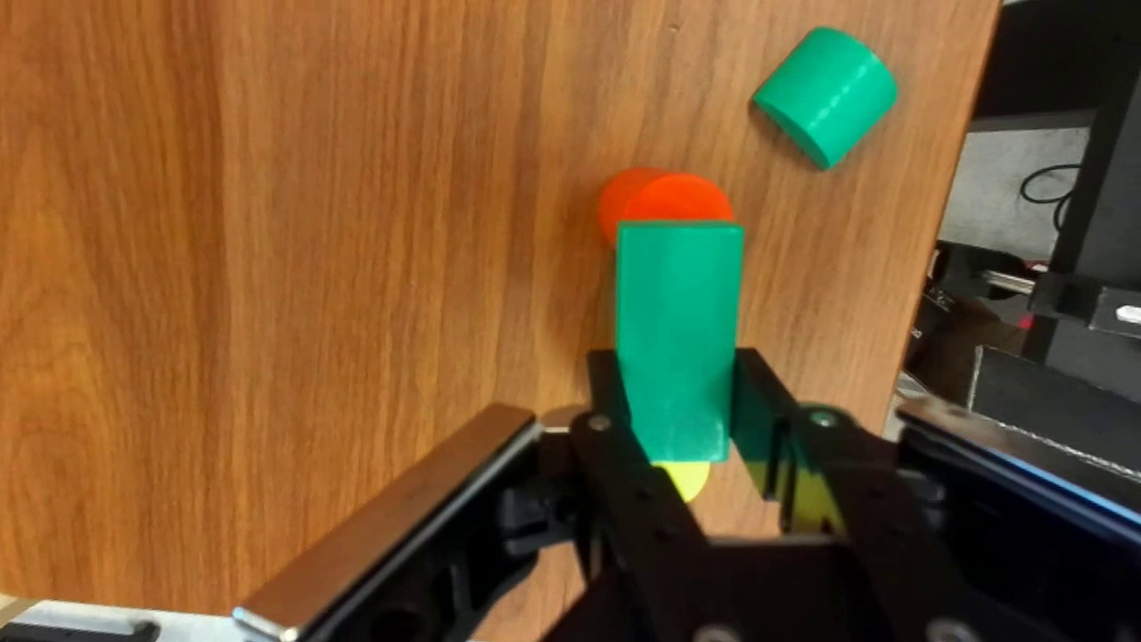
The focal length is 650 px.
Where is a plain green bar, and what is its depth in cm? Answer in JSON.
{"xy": [679, 257], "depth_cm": 15.7}
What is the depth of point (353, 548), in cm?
9.0
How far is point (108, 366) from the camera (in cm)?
25.2
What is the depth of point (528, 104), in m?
0.231
